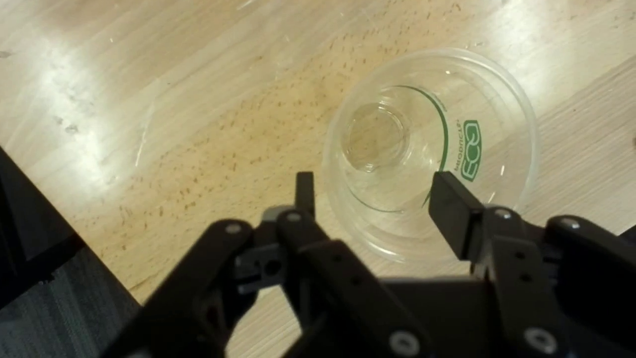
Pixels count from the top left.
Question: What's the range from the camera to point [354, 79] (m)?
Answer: 0.25 m

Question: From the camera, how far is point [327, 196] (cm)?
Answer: 27 cm

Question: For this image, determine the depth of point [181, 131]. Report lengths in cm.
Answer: 25 cm

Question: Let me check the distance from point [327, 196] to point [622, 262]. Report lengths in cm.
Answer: 18 cm

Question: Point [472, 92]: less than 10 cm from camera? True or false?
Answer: false

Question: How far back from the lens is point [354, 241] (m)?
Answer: 0.28 m

